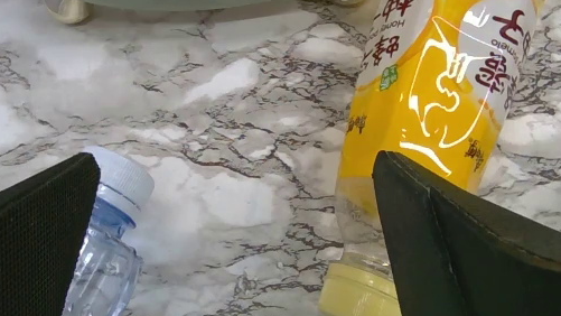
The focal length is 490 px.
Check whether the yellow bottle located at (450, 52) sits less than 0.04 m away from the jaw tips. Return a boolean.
False
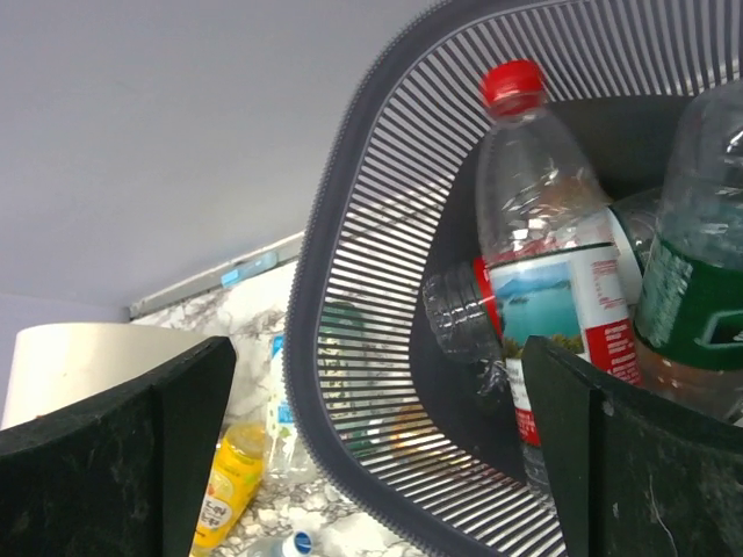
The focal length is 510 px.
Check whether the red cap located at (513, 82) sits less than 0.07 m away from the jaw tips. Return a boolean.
False
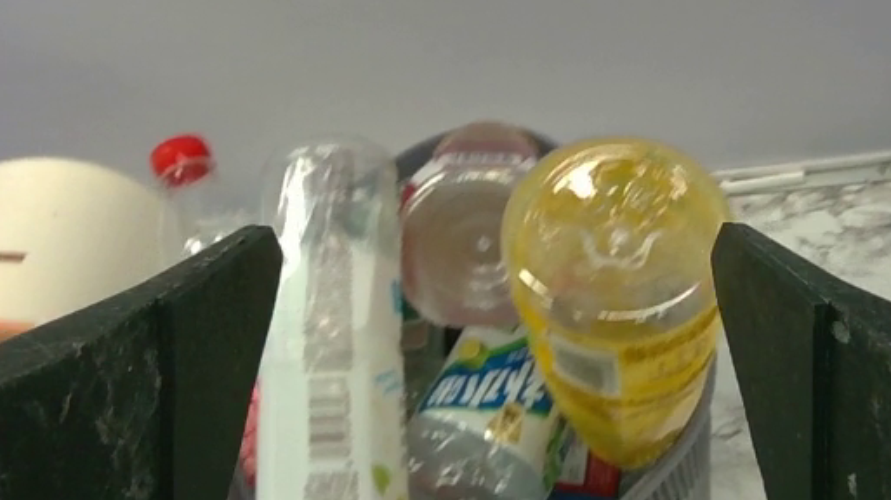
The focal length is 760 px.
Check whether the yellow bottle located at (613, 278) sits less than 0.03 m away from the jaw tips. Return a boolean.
False
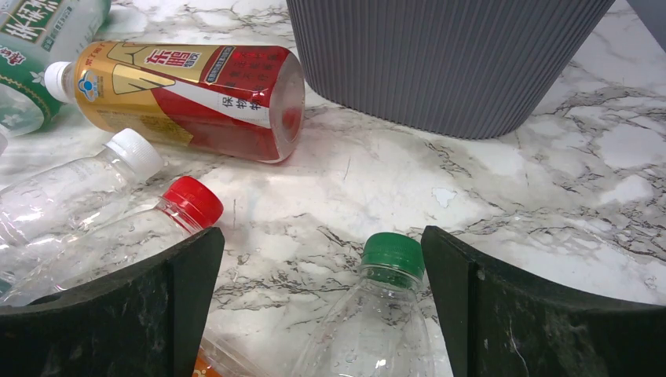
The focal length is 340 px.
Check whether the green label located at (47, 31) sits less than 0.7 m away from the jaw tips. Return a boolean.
True
